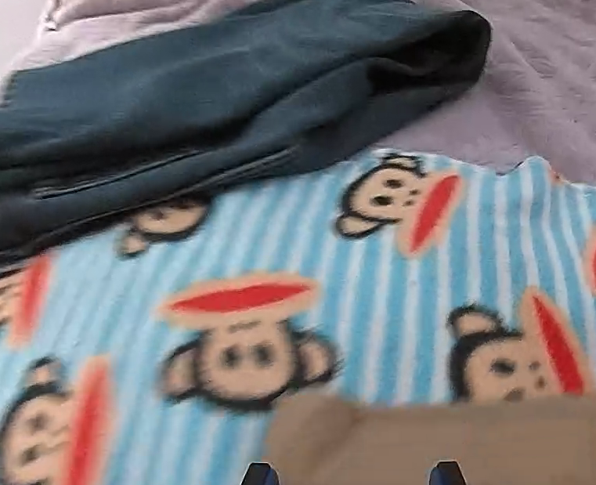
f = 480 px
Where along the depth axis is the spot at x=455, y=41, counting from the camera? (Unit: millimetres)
351

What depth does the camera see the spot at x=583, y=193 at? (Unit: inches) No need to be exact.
11

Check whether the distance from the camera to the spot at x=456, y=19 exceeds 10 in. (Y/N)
Y

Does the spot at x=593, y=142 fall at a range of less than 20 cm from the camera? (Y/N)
N

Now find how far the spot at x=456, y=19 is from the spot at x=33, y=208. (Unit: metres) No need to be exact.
0.32

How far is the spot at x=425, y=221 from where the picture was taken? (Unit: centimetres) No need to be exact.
26

